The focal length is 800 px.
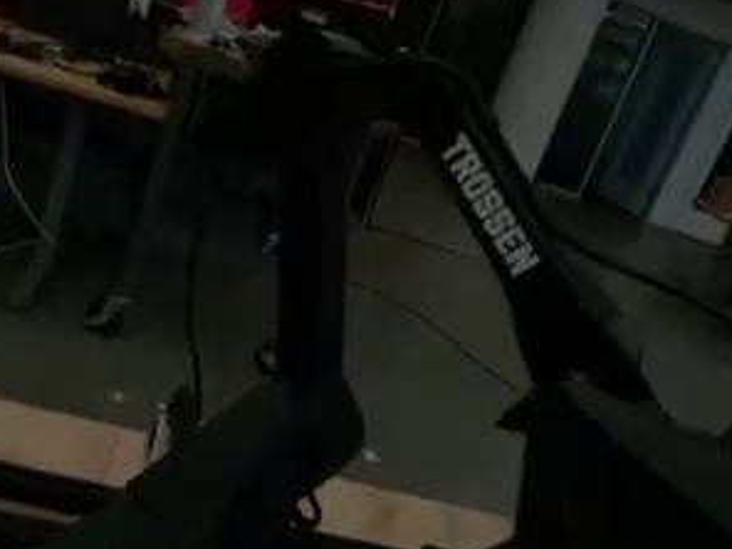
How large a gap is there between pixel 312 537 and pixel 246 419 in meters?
0.605

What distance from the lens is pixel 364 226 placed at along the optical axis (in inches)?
184.45

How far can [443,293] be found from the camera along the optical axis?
417.1 cm

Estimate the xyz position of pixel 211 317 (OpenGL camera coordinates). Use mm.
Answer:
(-575, -161, -2968)

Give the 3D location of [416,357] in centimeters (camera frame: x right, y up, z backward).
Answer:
(20.7, -34.1, -330.8)

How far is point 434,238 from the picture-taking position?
4.937 metres

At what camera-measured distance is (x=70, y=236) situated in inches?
119.16

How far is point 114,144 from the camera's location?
2943 mm

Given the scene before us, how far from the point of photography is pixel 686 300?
5095 millimetres

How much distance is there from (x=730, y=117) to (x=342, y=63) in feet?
17.988

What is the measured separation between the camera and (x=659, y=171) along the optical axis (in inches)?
216.88

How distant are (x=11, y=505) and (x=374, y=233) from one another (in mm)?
4102

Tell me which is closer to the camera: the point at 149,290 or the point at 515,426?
the point at 515,426

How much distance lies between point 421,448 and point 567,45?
354.7 centimetres

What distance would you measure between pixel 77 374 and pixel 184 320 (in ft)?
1.905

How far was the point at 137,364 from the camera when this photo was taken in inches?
99.27

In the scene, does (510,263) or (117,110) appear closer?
(510,263)

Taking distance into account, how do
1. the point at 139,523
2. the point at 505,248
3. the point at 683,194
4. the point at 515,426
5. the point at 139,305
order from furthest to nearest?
the point at 683,194 → the point at 139,305 → the point at 515,426 → the point at 505,248 → the point at 139,523

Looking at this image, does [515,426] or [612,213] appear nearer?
[515,426]

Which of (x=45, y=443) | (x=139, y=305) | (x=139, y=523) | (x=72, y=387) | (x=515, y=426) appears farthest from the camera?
(x=139, y=305)

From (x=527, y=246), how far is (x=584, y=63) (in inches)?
205.82

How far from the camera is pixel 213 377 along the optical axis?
2.601 metres

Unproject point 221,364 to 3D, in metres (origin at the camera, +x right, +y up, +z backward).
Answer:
(-0.488, -0.304, -2.687)
